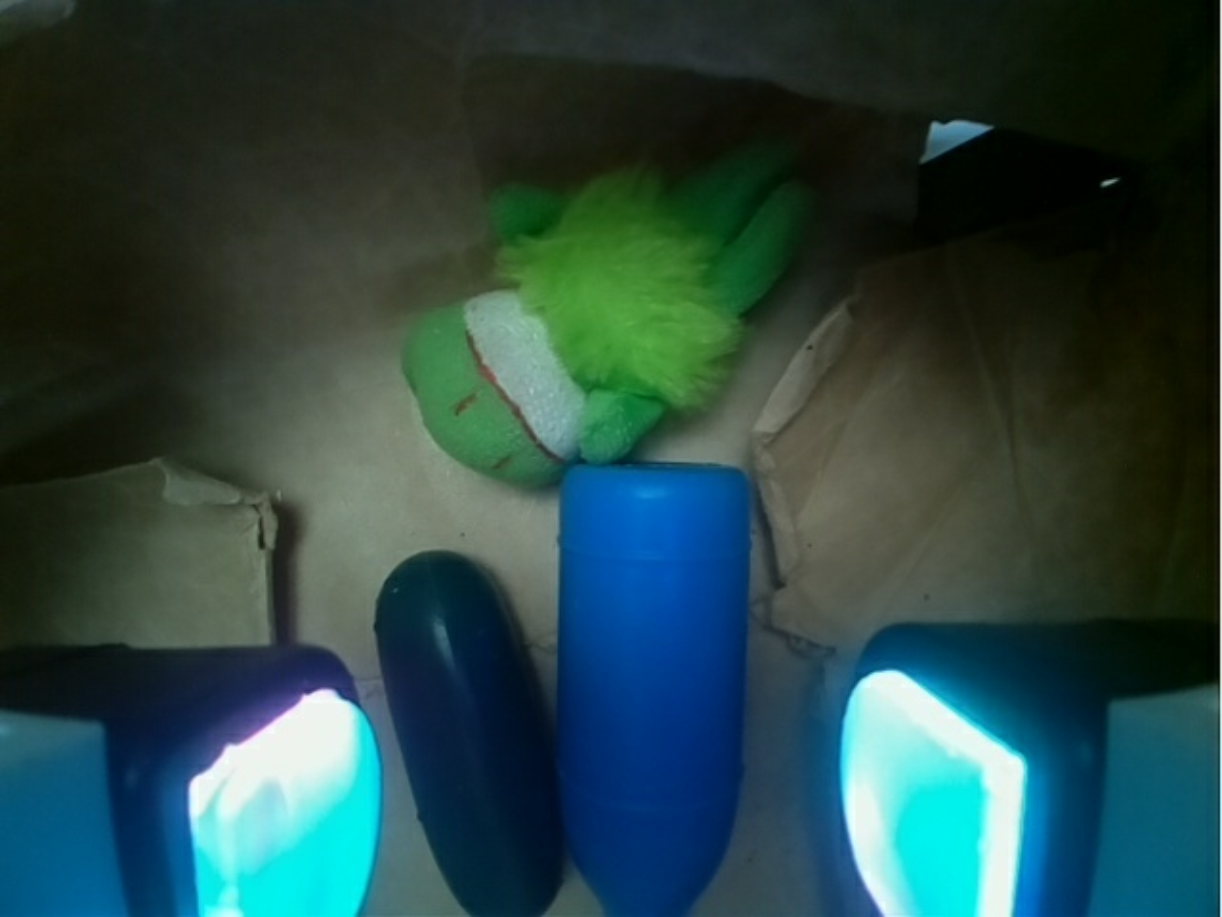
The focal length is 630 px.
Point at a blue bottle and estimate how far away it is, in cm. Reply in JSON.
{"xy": [655, 535], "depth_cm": 9.8}
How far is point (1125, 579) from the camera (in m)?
0.11
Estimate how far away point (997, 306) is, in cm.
11.6
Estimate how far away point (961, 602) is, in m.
0.12
